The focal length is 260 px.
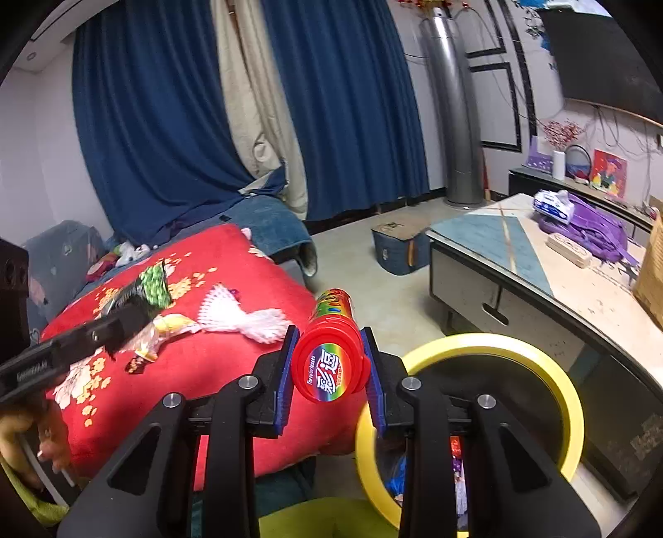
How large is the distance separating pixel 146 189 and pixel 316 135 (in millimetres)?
1283

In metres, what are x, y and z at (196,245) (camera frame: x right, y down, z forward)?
(-0.367, -0.073, 0.633)

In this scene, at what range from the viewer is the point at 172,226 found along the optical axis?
1.368 meters

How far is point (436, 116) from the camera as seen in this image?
1886 millimetres

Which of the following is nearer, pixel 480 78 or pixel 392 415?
pixel 392 415

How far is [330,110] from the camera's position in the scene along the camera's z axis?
162.4cm

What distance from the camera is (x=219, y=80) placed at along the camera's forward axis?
4.021 feet

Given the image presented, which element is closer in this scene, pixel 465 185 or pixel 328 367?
pixel 328 367

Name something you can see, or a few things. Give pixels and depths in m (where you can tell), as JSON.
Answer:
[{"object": "yellow-rimmed bin", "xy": [568, 397]}, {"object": "red rainbow candy tube", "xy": [329, 352], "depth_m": 0.088}, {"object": "blue box", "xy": [397, 248], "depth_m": 1.265}, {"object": "purple bag", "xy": [588, 236]}, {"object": "low coffee table", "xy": [517, 265], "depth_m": 0.525}]

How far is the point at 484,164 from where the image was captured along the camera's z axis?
1.893 metres

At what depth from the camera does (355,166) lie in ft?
6.129

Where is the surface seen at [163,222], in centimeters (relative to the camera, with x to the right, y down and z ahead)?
(-108.9, -32.7, 139.4)

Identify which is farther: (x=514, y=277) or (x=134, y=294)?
(x=514, y=277)

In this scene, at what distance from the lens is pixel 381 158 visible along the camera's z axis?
1913 mm

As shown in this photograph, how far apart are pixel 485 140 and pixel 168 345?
2.532 meters

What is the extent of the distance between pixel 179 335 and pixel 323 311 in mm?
307

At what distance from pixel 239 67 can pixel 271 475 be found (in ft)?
6.568

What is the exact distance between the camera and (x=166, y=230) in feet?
4.342
